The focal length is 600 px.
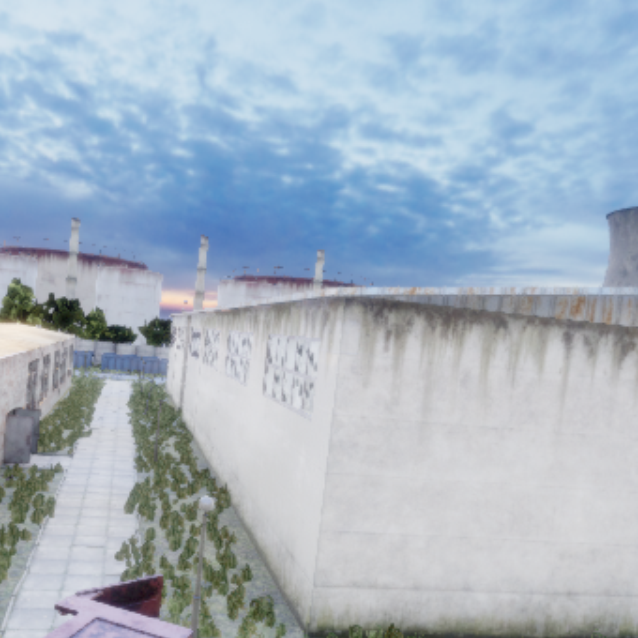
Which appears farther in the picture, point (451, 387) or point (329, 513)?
point (451, 387)

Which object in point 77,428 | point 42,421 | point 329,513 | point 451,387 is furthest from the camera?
point 42,421

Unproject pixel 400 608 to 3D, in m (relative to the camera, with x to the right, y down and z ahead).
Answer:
(1.87, 6.98, 14.21)

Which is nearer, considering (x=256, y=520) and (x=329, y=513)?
(x=329, y=513)

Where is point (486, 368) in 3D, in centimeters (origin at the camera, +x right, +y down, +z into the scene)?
(378, 130, 1491)

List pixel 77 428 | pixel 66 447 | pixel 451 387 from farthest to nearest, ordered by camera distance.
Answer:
pixel 77 428 → pixel 66 447 → pixel 451 387

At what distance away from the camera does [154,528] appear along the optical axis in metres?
19.3

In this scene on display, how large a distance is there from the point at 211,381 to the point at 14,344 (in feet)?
35.1

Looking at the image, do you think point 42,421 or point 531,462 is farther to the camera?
point 42,421

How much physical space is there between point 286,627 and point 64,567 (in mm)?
6330

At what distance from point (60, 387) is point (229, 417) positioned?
2804 cm

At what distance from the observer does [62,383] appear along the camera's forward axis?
4842cm

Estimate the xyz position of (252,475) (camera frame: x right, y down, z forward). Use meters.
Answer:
(-2.39, 5.55, 20.34)

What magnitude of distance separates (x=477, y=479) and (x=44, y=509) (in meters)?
14.0

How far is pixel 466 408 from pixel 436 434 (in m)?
0.95

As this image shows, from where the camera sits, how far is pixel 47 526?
17925 mm

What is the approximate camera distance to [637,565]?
16224 mm

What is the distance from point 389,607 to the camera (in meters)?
14.1

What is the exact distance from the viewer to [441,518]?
47.7 feet

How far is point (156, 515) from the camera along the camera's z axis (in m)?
20.7

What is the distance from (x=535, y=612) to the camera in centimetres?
1533

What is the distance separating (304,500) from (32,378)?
2305 cm

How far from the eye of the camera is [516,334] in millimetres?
15153
